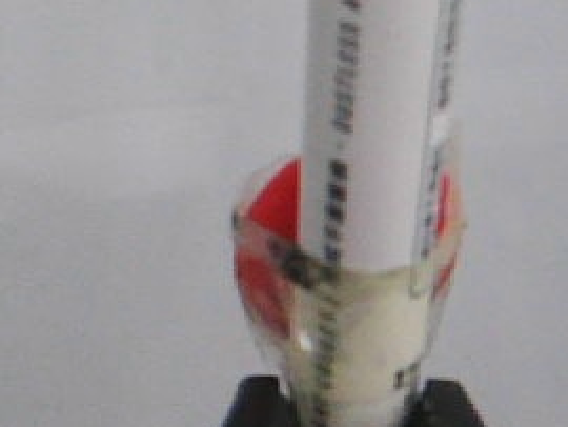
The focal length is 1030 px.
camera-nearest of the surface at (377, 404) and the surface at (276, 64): surface at (377, 404)
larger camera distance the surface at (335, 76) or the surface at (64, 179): surface at (64, 179)
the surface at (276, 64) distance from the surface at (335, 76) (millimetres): 107
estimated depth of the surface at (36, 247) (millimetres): 205
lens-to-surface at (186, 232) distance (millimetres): 211
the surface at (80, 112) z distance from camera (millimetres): 191
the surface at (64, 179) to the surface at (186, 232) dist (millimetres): 27
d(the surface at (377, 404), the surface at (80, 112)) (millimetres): 103
